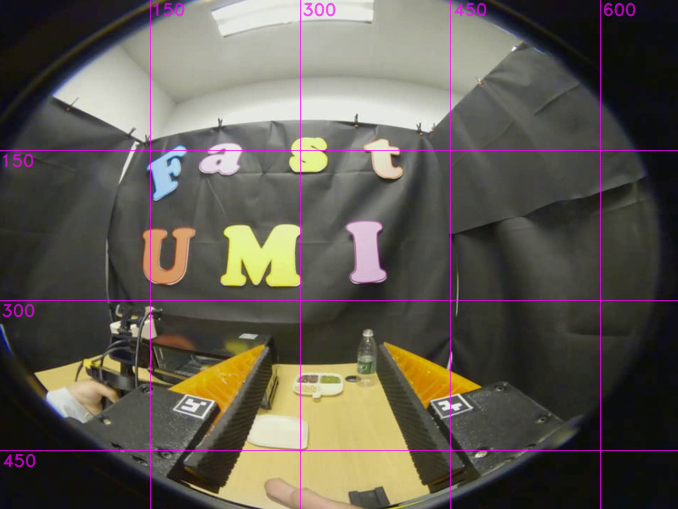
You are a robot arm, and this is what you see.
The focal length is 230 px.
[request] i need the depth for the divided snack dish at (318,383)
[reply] About 61.2 centimetres.
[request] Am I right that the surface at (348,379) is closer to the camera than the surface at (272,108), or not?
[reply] Yes.
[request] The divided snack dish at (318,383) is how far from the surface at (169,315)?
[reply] About 74.8 centimetres.
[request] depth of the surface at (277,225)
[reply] About 96.4 centimetres.
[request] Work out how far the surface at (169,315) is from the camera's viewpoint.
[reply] About 78.3 centimetres.
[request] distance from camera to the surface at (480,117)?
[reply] About 67.0 centimetres.
